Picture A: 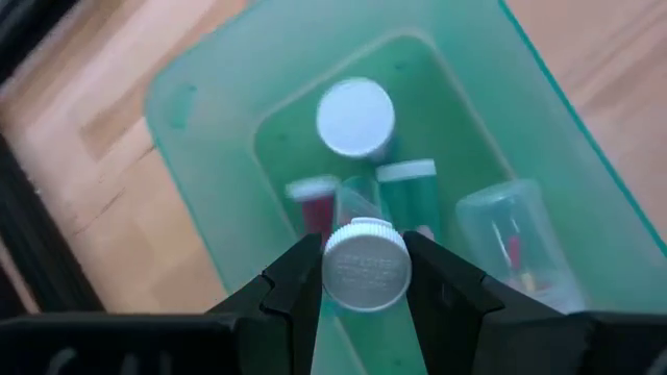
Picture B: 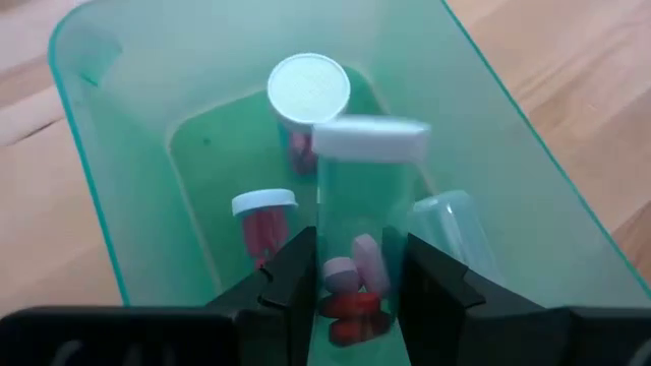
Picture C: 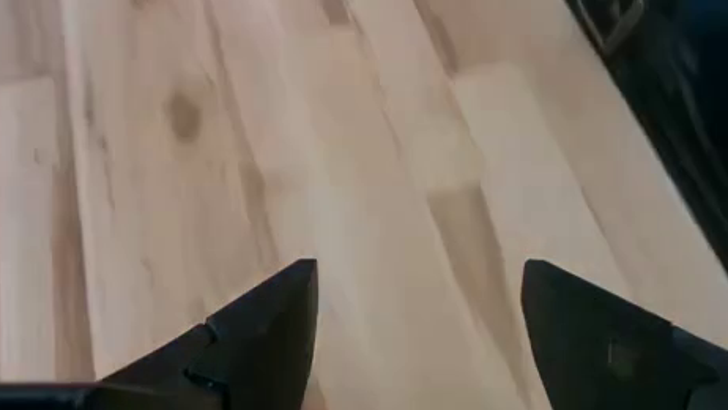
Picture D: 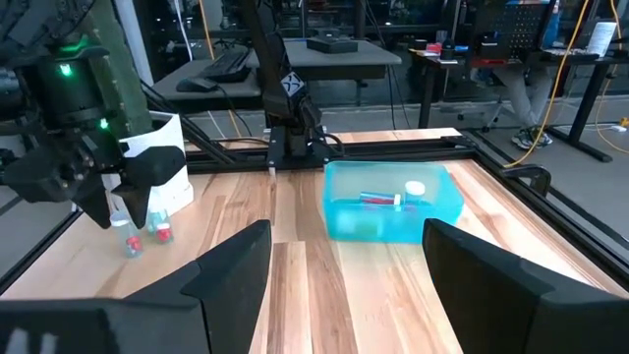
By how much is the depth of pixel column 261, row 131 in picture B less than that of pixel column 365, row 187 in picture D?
0.323m

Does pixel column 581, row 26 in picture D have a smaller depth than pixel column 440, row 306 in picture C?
no

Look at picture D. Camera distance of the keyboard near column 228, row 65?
roughly 1.117m

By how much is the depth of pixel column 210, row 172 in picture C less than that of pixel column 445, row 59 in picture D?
1.934m

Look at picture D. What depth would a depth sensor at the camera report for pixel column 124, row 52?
roughly 0.420m

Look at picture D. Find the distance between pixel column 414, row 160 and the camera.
roughly 0.644m

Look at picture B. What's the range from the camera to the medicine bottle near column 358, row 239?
roughly 0.087m

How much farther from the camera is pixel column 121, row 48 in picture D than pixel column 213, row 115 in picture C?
0.098m

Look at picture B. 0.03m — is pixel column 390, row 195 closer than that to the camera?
no

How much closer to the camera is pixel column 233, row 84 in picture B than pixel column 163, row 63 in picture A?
0.032m

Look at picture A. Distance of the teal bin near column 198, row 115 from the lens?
roughly 0.209m

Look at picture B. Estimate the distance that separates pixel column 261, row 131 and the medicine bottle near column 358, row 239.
roughly 0.108m

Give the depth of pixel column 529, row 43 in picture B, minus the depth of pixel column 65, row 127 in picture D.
-0.082m

